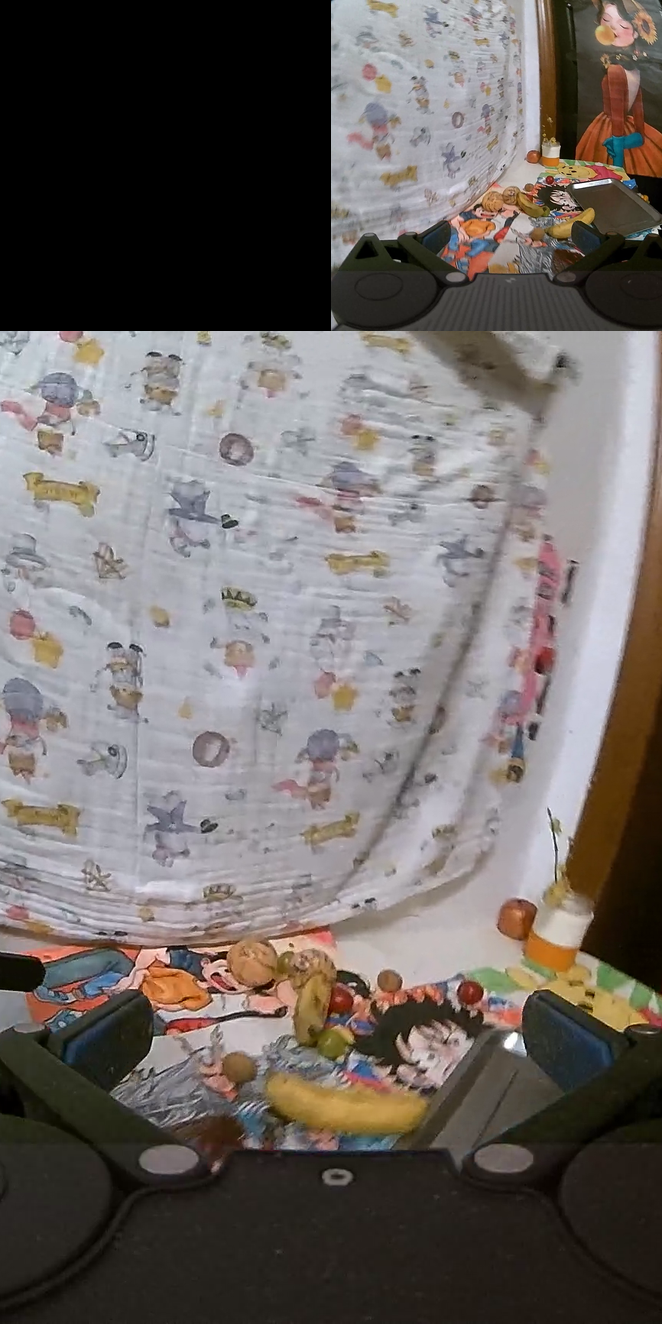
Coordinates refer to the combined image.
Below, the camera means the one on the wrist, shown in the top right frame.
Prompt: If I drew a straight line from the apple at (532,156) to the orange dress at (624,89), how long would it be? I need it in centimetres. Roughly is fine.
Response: ~66 cm

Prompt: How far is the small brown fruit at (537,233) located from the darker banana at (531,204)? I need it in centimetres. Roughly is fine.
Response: ~11 cm

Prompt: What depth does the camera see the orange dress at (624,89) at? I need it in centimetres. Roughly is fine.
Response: ~81 cm

